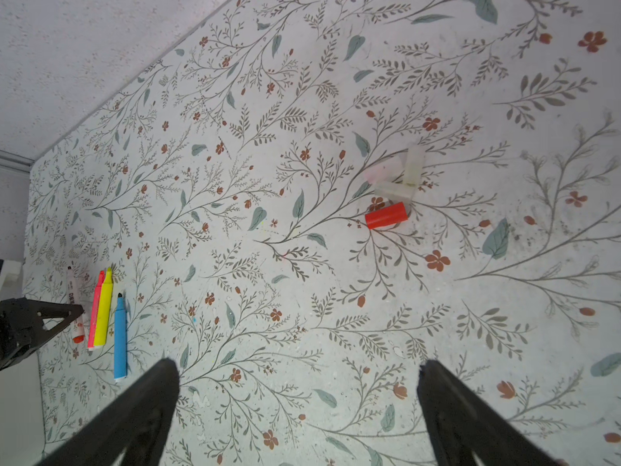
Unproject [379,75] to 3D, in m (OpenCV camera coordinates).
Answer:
(0.076, -0.166, 0.290)

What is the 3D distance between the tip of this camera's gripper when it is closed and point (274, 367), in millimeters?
225

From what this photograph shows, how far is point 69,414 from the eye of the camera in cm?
43.9

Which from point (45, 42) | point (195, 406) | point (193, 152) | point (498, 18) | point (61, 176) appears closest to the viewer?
point (498, 18)

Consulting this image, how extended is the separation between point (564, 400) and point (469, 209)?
0.482ft

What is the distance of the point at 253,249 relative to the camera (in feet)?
1.078

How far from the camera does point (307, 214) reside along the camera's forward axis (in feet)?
0.999

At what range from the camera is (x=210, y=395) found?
1.076ft

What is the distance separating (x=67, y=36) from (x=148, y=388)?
645mm

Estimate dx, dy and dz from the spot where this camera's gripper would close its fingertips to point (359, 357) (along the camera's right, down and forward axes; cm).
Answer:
(5.3, 6.6, 16.7)

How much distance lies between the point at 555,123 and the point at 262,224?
295mm

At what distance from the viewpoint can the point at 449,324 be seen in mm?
236

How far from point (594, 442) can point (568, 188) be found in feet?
0.563

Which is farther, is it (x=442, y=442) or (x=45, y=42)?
(x=45, y=42)

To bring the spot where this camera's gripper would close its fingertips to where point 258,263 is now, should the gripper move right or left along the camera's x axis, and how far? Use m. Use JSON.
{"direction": "left", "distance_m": 0.061}

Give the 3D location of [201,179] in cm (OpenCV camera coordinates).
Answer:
(-16.5, -7.6, 38.2)

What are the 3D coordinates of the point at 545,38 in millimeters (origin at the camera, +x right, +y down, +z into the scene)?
(206, -160, 233)

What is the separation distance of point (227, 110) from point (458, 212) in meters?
0.329

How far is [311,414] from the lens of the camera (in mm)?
274

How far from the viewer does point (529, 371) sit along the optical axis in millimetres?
211

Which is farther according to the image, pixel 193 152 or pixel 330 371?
pixel 193 152

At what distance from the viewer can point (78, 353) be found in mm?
451

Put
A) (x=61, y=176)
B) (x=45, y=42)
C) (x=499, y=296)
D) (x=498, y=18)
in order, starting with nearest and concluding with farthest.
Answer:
1. (x=499, y=296)
2. (x=498, y=18)
3. (x=45, y=42)
4. (x=61, y=176)

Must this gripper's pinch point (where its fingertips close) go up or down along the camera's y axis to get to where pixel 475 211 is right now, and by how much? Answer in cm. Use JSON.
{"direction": "up", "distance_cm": 6.6}

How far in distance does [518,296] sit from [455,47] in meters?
0.228

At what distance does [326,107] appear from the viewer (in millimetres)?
312
